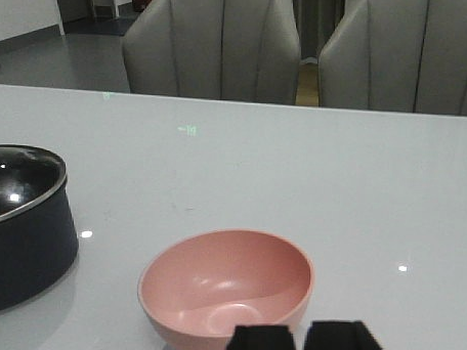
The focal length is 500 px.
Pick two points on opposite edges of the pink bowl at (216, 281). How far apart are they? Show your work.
Actual span ~ 13.2 cm
Edge pixels: (151, 321), (306, 257)
Span in pixels = sqrt((306 - 151)**2 + (321 - 257)**2) = 168 px
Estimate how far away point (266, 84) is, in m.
1.31
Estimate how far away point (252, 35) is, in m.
1.31
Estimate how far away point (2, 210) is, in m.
0.49
